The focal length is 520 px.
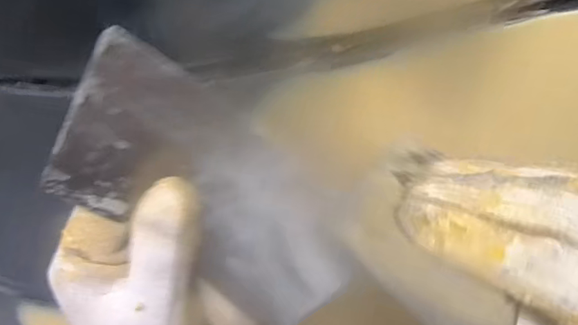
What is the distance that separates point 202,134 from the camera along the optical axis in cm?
19.3

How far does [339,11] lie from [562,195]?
0.148 metres

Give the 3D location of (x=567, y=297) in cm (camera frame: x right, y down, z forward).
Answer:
(9.1, 4.6, 19.4)

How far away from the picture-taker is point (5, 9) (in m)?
0.230

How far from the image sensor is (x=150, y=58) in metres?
0.172

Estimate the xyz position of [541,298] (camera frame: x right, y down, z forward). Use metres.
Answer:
(0.084, 0.047, 0.196)

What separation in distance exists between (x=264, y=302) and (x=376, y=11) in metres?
0.179

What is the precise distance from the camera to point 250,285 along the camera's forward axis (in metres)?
0.231

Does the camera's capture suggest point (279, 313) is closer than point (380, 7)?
Yes

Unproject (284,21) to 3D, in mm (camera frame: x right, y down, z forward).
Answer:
(-5, -74, 280)

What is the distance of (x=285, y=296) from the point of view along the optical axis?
23.0cm

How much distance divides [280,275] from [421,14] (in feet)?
0.628

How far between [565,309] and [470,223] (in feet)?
0.131

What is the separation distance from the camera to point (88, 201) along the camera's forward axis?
7.95 inches

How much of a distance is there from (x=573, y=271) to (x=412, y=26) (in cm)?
18.6

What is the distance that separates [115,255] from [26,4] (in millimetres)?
126

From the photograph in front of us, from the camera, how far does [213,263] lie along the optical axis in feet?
0.746

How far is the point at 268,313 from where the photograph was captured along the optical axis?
0.234 meters

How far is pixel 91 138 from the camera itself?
0.607 ft
